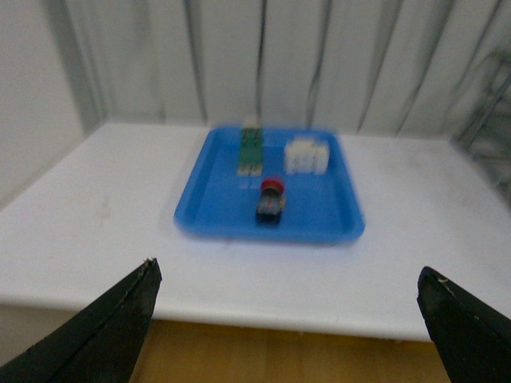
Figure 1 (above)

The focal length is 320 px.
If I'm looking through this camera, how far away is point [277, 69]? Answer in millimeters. 611 millimeters
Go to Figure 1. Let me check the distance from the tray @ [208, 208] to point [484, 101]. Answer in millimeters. 573 millimeters
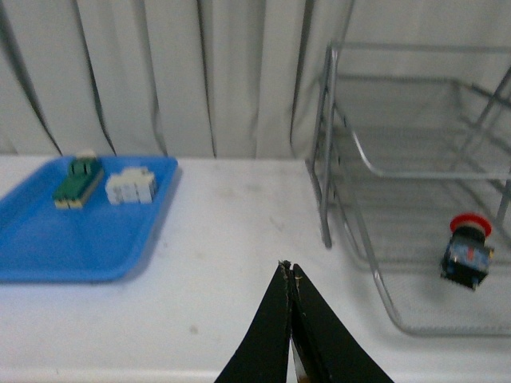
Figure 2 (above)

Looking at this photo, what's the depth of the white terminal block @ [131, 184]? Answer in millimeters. 537 millimeters
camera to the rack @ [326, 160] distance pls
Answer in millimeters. 478 millimeters
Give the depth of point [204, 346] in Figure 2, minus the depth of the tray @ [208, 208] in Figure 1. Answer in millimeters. -149 millimeters
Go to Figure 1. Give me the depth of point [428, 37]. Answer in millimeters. 569 millimeters
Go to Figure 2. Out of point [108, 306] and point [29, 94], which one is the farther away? Point [29, 94]
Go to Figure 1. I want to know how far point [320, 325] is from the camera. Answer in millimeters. 347 millimeters
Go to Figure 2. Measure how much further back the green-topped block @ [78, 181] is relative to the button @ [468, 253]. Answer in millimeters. 261 millimeters
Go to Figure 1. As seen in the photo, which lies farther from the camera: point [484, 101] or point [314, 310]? Point [484, 101]
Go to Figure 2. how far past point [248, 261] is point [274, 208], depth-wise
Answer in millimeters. 109 millimeters
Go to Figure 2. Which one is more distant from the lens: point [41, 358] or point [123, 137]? Point [123, 137]
